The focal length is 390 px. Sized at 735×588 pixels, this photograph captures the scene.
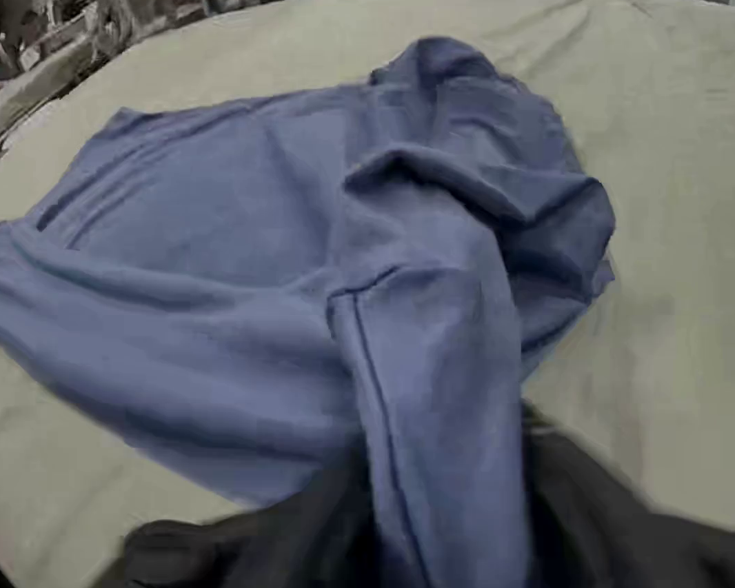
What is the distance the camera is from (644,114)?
0.256 m

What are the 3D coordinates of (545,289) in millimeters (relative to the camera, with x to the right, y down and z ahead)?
(78, -1, 162)

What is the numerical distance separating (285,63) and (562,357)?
0.518 metres

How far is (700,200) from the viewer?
192 mm

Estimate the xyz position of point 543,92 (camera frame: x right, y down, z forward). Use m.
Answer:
(0.159, -0.189, 0.305)

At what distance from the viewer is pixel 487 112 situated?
0.267 m

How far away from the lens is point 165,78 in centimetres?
62.5

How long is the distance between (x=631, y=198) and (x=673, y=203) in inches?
1.21

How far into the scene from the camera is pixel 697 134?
0.228 meters

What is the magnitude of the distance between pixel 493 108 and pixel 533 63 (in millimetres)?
155

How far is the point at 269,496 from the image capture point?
0.151 m

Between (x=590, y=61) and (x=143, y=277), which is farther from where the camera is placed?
(x=590, y=61)

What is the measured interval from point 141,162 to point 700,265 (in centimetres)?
50.8

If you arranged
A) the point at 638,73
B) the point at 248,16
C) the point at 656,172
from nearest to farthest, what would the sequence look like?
the point at 656,172 → the point at 638,73 → the point at 248,16

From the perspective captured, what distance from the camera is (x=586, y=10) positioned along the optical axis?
0.454 m

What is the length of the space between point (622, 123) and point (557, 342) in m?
0.225

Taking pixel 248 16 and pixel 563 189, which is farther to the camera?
pixel 248 16

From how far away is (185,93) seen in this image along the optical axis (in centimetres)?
51.9

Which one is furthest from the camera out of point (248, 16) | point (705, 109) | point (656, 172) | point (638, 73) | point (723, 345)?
point (248, 16)

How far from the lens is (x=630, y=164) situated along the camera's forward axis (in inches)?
8.88

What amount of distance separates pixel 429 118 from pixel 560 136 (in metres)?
0.103

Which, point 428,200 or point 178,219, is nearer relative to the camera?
point 428,200

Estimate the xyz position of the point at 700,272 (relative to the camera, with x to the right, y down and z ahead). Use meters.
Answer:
(0.184, -0.005, 0.165)
